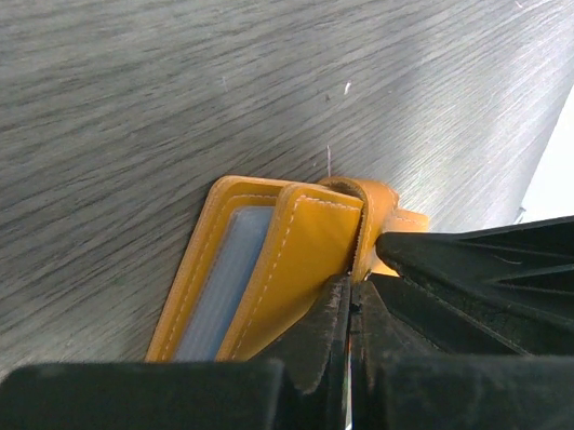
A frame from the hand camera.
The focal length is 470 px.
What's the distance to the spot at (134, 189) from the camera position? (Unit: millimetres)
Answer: Close to 97 millimetres.
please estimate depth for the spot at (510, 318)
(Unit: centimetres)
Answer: The spot at (510, 318) sits about 11.8 centimetres away.
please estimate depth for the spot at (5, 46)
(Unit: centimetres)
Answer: Depth: 7.0 centimetres.
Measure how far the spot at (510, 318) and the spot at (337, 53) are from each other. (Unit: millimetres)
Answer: Estimated: 85 millimetres.
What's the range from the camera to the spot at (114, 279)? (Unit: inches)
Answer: 4.1 inches or so.
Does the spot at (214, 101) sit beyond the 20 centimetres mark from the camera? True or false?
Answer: False.
